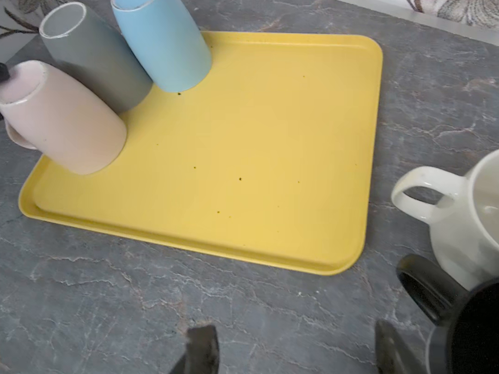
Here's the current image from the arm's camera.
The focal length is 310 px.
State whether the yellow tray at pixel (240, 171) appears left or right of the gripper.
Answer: Left
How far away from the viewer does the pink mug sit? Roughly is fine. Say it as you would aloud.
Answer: Thirty-one centimetres
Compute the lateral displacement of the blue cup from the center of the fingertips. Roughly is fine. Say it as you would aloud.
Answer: Left fourteen centimetres
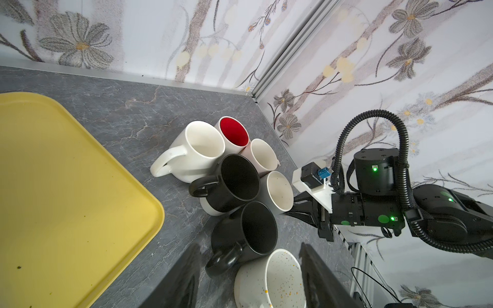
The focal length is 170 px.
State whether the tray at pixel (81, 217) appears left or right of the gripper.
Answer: Left
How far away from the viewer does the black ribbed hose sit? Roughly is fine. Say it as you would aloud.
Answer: Twenty-six centimetres
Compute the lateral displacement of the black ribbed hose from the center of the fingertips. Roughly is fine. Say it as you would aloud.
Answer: Right twenty-three centimetres
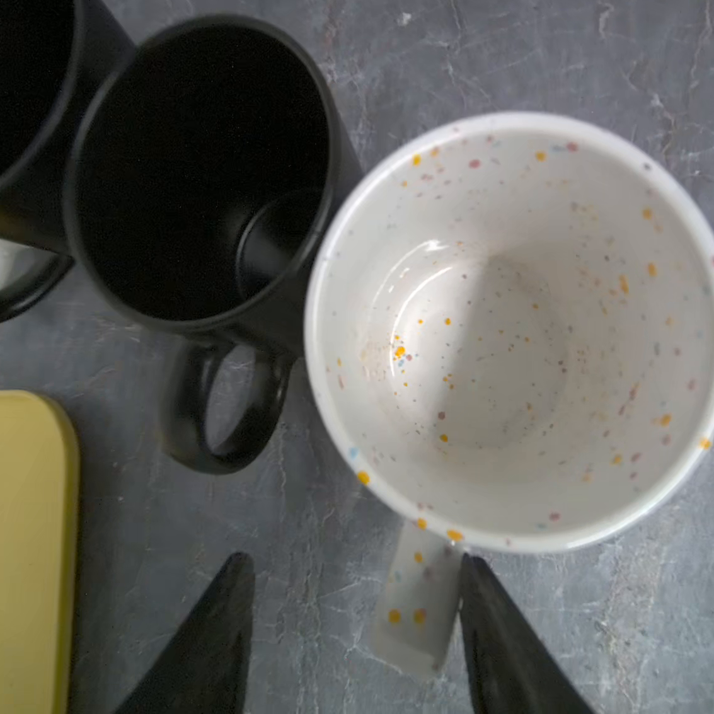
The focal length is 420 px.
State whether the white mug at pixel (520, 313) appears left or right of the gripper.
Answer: Right
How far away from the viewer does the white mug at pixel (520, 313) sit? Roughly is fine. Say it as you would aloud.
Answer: Eighteen centimetres
